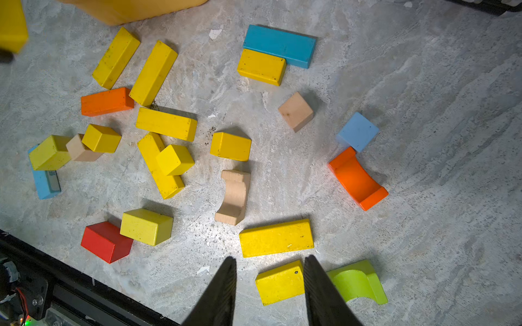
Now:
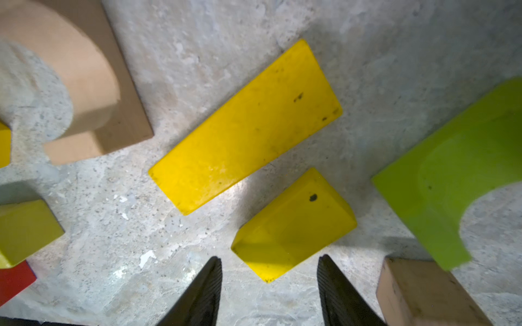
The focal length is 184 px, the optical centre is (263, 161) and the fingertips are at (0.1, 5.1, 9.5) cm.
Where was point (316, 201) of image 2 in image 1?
[297, 274]
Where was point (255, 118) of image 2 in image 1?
[286, 235]
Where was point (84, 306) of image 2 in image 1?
[142, 284]
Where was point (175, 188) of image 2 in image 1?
[246, 245]
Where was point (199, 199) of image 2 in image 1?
[253, 253]
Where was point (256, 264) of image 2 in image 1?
[262, 293]
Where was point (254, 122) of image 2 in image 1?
[285, 236]
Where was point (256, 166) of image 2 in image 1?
[280, 251]
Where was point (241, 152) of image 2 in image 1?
[277, 244]
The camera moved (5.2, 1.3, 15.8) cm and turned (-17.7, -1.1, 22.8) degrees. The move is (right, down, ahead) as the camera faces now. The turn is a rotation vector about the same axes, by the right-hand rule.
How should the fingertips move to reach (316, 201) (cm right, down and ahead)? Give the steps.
Match in image 1: (297, 274)
Lens distortion: small, but non-square pixels can throw off triangulation
Depth ≈ 8.4 cm
Right of the camera = (x - centre x) × depth / focal length = (316 - 263) × 8.4 / 184 = 2.4 cm
Down from the camera = (y - centre y) × depth / focal length = (201 - 161) × 8.4 / 184 = 1.8 cm
Offset = (right, down, depth) - fingertips = (2.4, 1.8, 8.4) - (0.1, 5.1, 9.5) = (2.3, -3.3, -1.1) cm
Between the fingers? no
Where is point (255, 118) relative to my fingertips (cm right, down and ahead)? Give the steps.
Match in image 1: (286, 235)
Lens distortion: small, but non-square pixels can throw off triangulation
Depth ≈ 7.6 cm
Right of the camera = (x - centre x) × depth / focal length = (255 - 263) × 7.6 / 184 = -0.3 cm
Down from the camera = (y - centre y) × depth / focal length = (118 - 161) × 7.6 / 184 = -1.8 cm
Offset = (right, down, depth) - fingertips = (-0.3, -1.8, 7.6) - (0.1, 5.1, 9.5) = (-0.4, -6.9, -1.9) cm
Between the fingers? no
